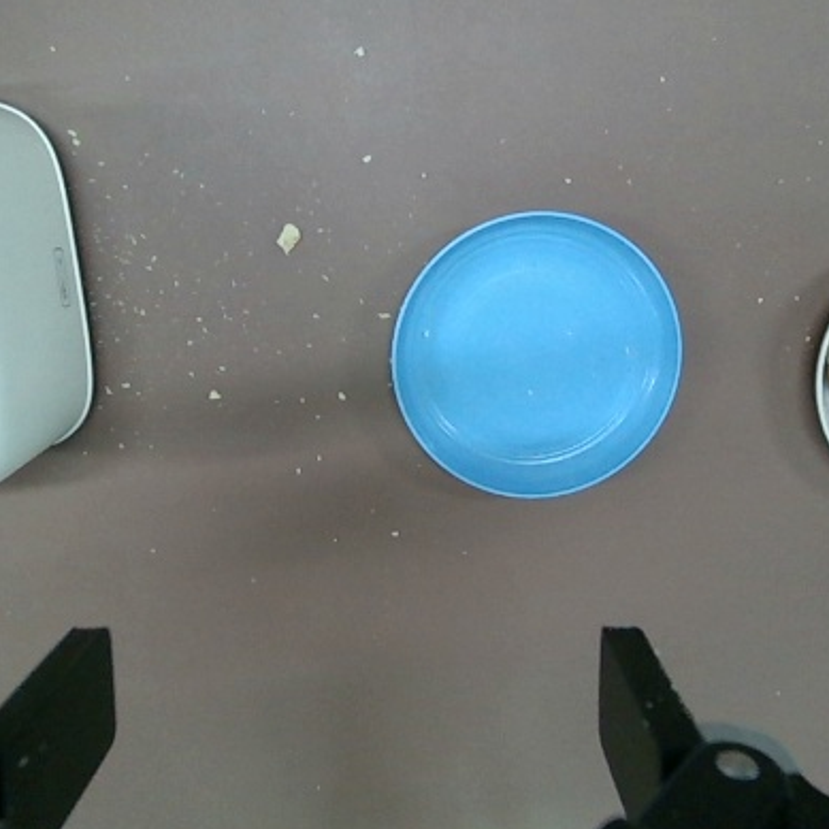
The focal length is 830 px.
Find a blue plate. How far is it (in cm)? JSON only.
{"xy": [535, 354], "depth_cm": 58.3}
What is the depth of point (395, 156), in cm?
56.1
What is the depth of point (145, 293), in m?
0.568
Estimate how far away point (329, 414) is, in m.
0.588
